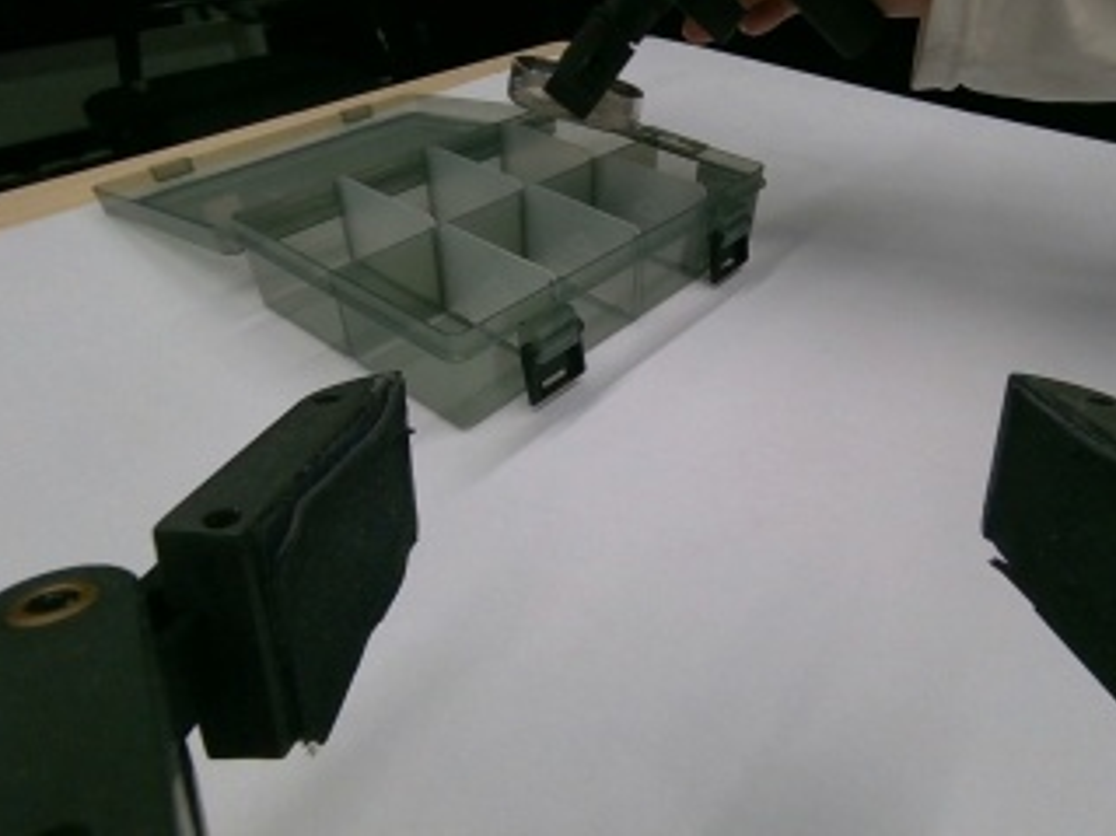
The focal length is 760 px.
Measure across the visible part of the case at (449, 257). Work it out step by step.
Physical span ≈ 27.8 cm
Edge pixels: (101, 198), (670, 296)
Apparent span = sqrt((670 - 101)^2 + (296 - 198)^2) = 577 px
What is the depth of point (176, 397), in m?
0.27
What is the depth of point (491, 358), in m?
0.26
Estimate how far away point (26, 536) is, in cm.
21.8
